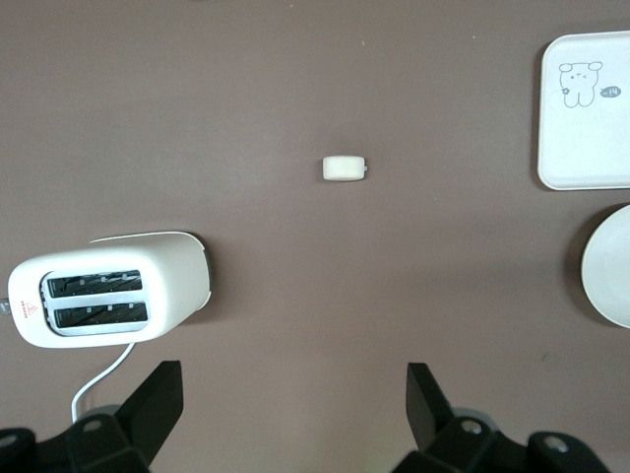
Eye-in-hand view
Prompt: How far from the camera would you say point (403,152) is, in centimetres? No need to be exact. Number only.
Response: 59

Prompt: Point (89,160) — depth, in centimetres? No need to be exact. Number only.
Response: 63

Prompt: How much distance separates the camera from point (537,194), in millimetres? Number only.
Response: 587

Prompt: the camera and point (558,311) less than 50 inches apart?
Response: yes

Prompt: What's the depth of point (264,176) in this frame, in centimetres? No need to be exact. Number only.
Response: 61

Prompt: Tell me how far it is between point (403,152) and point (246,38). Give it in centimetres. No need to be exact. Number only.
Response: 30

